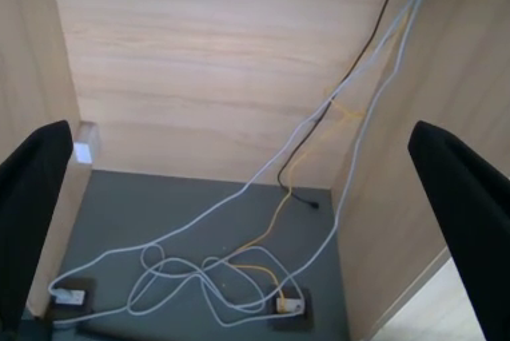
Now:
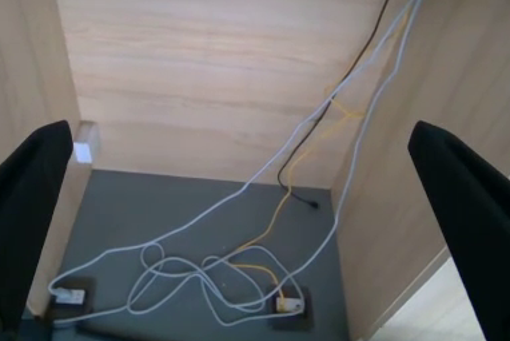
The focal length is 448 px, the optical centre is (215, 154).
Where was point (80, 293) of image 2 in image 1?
[80, 294]
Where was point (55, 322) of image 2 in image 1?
[55, 323]
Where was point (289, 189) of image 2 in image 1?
[289, 189]
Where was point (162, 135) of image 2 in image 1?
[162, 136]
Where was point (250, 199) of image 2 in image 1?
[250, 200]
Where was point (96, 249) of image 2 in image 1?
[96, 250]
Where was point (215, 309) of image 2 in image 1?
[215, 310]
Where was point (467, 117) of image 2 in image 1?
[468, 117]
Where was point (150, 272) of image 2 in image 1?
[150, 272]
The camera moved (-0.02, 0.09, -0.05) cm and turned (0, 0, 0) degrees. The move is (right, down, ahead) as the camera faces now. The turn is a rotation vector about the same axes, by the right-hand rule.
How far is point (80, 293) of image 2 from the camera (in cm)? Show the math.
Match in image 1: (80, 294)
Lens distortion: small
With the camera's turn undone = (80, 294) rotated by (0, 0, 0) degrees = (80, 294)
Parallax in y = 294 - 293 = 1 px, too small to triangulate
Depth by eye ≈ 111.9 cm
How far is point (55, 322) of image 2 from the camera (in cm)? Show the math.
Match in image 1: (55, 323)
Lens distortion: small
With the camera's turn undone = (55, 323) rotated by (0, 0, 0) degrees = (55, 323)
Parallax in y = 323 - 322 = 1 px, too small to triangulate
Depth by eye ≈ 108.4 cm
